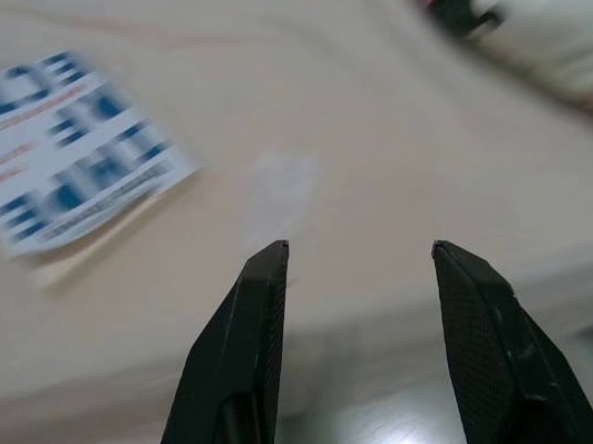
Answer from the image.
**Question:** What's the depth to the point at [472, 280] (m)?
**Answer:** 0.086 m

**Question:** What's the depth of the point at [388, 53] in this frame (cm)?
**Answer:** 40.3 cm

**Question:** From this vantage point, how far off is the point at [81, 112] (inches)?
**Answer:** 15.6 in

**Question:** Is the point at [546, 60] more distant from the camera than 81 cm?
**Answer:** no

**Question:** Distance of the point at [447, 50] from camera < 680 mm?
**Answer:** yes

